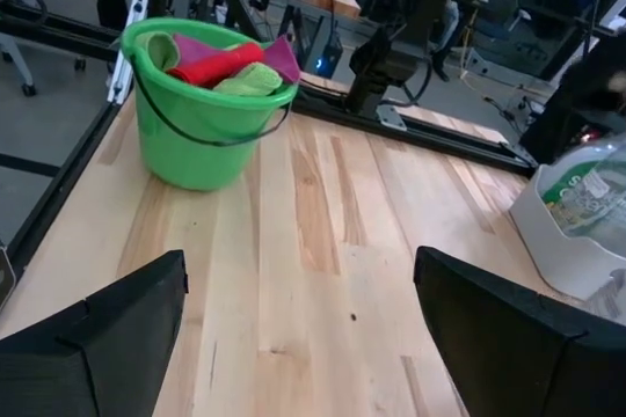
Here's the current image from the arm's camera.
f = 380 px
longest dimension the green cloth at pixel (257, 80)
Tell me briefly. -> Best guess, 1.9 inches.
